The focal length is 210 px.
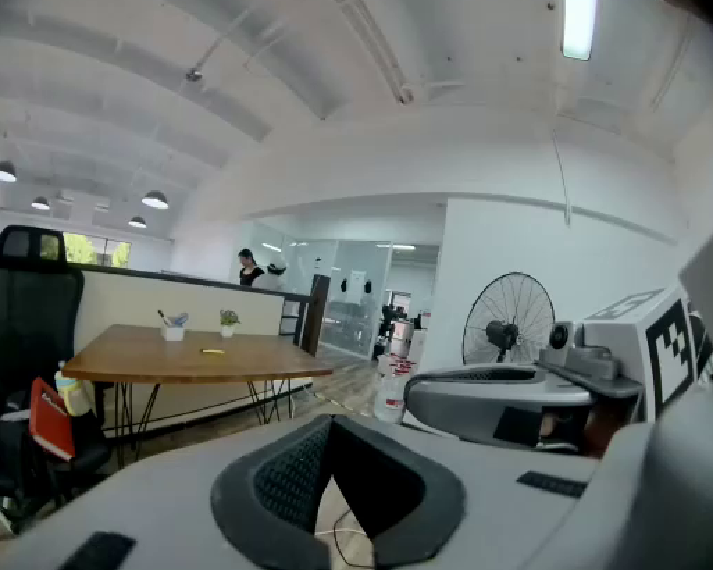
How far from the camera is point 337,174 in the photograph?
2.36 metres

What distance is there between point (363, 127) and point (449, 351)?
103.04 inches

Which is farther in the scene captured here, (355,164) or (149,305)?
(355,164)

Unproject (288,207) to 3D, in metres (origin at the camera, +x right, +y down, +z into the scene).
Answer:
(-0.921, -1.092, 2.770)

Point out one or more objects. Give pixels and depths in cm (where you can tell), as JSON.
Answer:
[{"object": "vaulted white ceiling", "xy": [303, 98]}, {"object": "standing fan", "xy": [507, 321], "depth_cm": 125.1}, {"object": "strip light", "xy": [577, 21]}, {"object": "black office chair", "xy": [27, 306]}]

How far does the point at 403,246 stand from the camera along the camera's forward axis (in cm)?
396.6

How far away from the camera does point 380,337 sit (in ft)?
13.92

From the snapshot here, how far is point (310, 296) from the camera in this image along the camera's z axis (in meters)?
2.20

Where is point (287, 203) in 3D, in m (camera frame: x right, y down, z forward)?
(-0.923, -1.132, 2.712)

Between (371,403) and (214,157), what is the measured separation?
17.242 ft

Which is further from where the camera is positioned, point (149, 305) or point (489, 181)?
point (489, 181)

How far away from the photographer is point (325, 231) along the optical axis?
449.0cm

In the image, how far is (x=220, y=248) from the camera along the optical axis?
3.63m

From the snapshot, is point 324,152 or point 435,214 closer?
point 324,152

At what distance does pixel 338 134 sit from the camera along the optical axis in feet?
8.08

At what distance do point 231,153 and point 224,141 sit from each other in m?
0.39

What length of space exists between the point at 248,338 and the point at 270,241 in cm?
382.6

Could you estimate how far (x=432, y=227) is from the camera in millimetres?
3594
